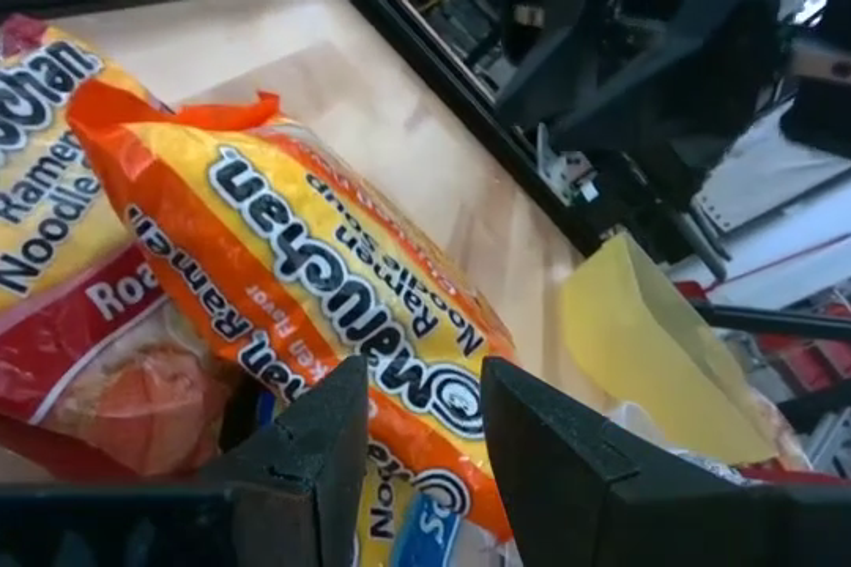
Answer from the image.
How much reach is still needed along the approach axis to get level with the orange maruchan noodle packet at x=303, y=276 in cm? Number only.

2.3

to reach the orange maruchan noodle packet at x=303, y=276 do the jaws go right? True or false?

False

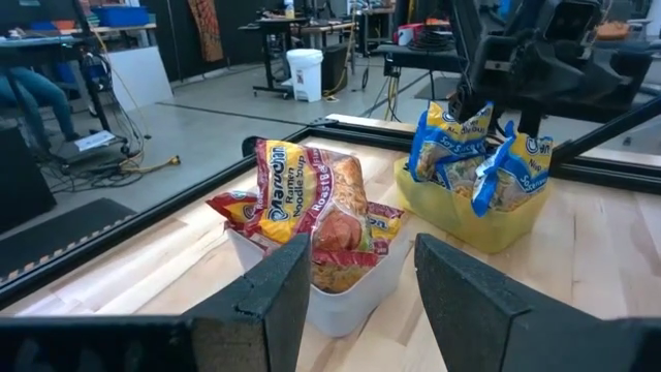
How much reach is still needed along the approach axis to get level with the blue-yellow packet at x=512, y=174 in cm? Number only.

27.2

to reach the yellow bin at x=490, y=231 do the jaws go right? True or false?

True

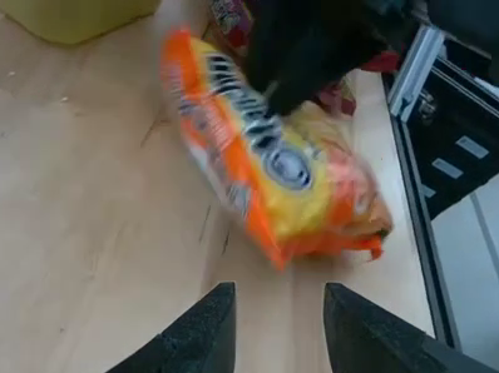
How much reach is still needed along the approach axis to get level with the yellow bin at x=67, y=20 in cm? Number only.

13.5

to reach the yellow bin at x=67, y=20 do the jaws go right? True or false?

False

